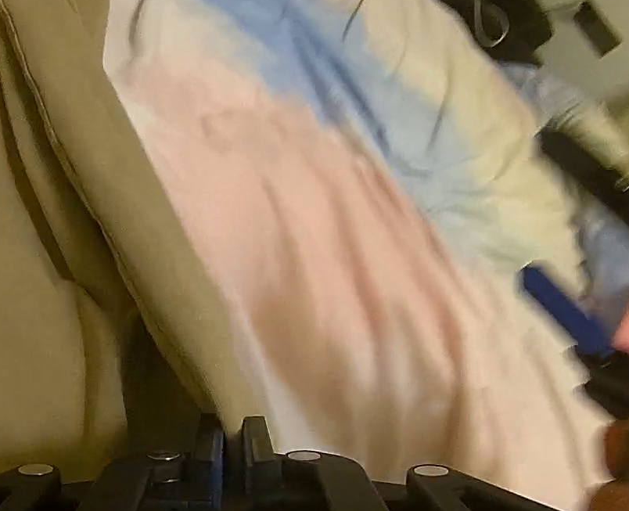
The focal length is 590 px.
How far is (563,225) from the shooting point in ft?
2.65

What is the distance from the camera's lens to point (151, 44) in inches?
13.21

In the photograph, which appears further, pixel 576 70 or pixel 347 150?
pixel 576 70

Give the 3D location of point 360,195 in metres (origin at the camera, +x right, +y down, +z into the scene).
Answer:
(0.033, -0.043, 0.418)

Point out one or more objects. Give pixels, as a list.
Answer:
- pastel tie-dye duvet [306,182]

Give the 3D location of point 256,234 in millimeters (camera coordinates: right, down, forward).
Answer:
(-31, -12, 316)

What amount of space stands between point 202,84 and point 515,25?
1514 millimetres

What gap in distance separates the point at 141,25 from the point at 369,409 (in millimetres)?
268

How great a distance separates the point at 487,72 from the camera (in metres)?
0.85

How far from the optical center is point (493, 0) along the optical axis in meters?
1.60

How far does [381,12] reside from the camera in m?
0.63

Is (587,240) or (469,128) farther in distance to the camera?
(587,240)

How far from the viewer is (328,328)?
0.32 meters

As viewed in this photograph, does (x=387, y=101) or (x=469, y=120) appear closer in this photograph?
(x=387, y=101)

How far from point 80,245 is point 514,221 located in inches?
22.24

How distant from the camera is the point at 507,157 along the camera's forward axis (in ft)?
2.40

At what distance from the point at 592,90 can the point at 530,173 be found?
1.02 meters

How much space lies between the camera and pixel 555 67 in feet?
5.40
